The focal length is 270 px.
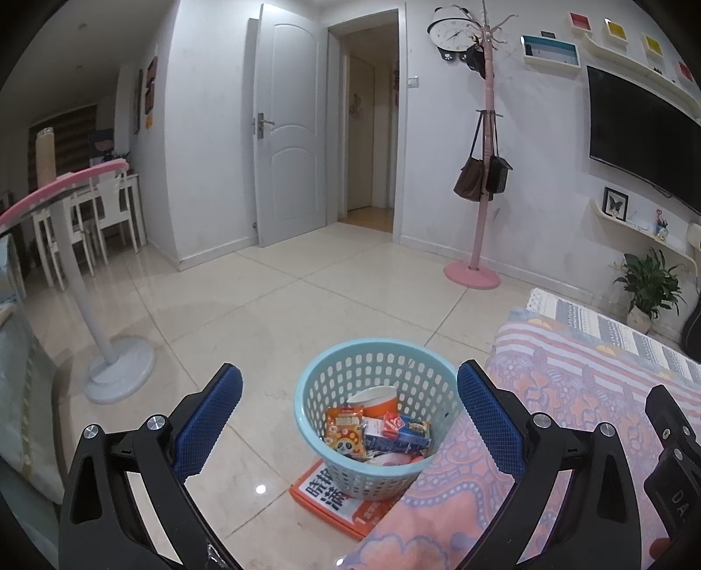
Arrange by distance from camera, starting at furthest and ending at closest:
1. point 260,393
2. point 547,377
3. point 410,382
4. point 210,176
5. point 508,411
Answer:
point 210,176, point 260,393, point 410,382, point 547,377, point 508,411

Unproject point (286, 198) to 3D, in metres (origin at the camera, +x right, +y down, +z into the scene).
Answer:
(-0.505, -0.719, 2.007)

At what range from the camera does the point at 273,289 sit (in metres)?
1.36

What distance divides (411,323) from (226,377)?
42.45 inches

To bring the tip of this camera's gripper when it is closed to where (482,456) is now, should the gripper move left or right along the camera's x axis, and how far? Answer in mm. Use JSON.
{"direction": "right", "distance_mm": 133}

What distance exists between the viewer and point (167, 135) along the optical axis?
1162 mm

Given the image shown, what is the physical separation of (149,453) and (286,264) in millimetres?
1659

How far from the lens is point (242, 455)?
557 mm

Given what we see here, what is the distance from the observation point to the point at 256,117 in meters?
1.50

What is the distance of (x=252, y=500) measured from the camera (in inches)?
17.61

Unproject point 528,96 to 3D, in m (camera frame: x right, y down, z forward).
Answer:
(1.088, -1.184, 1.054)

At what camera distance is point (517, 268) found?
1.55 meters

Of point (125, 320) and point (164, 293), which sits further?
point (164, 293)

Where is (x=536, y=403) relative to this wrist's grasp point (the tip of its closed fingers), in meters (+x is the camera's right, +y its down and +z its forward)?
(0.237, 0.109, 0.131)

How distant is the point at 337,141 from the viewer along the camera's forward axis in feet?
7.56

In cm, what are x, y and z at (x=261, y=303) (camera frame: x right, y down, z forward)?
(-42.4, 6.3, 123.9)

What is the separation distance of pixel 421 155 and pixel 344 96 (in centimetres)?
119.1

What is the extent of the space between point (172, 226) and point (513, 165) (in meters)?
2.19

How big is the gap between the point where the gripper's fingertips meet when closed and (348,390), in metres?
0.41

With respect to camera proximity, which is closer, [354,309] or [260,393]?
[260,393]

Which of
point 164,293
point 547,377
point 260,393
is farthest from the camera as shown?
point 164,293

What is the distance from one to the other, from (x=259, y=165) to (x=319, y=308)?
1196 millimetres

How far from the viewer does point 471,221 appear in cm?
165.5

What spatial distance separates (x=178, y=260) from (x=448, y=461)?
185.0 centimetres

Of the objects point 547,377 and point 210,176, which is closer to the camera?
point 547,377

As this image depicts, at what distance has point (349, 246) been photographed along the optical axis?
1.97 metres

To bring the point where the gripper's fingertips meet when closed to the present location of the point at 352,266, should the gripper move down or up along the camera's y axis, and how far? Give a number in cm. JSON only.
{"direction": "up", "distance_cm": 17.7}
